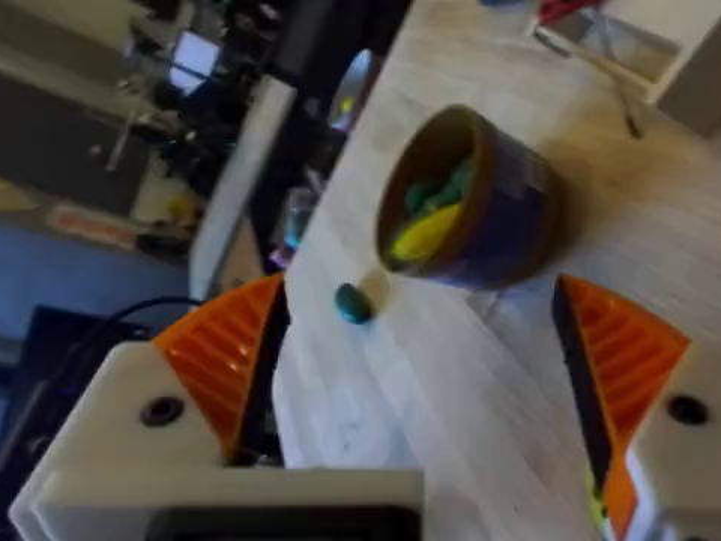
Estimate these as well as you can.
<question>Which one is less deep in the scene, the point at 437,310 or the point at 573,274?</question>
<answer>the point at 573,274</answer>
<question>Judging by depth only, is the point at 618,60 nearer to the viewer than the point at 395,218?</question>
<answer>yes</answer>
<question>How far away from the viewer does the bucket at 472,196 sit?</question>
<answer>roughly 356 millimetres</answer>
